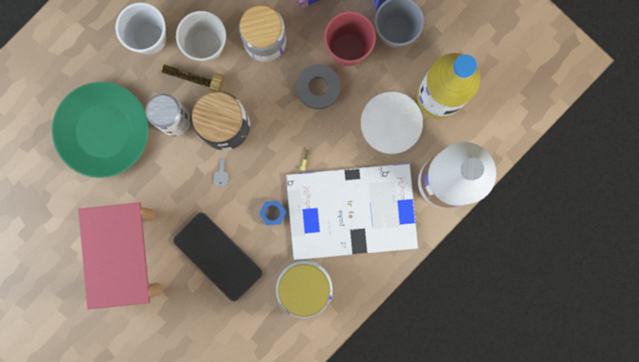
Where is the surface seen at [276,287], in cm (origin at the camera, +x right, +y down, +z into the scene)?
(-6.6, 16.5, 158.0)

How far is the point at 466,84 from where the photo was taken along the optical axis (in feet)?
4.79

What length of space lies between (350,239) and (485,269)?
37.67 inches

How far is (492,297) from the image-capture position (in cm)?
253.7

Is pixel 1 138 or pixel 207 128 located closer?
pixel 207 128

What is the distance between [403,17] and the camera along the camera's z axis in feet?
5.54

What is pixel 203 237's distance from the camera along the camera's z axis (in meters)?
1.67

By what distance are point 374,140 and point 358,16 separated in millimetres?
211

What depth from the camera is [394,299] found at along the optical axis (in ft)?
8.32

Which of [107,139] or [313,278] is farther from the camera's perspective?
[107,139]

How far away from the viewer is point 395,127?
5.520ft

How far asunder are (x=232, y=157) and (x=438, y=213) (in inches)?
13.79

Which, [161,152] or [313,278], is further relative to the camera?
[161,152]

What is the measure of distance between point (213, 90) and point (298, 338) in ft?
1.40

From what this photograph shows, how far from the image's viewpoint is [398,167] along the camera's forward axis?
167.1cm

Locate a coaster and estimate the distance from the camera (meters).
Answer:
[391, 122], 1.683 meters

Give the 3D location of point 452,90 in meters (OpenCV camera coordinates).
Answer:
(0.191, -0.130, 1.469)

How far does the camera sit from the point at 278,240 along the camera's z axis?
1.68 meters

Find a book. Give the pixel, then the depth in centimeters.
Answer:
[351, 211], 166.7 centimeters
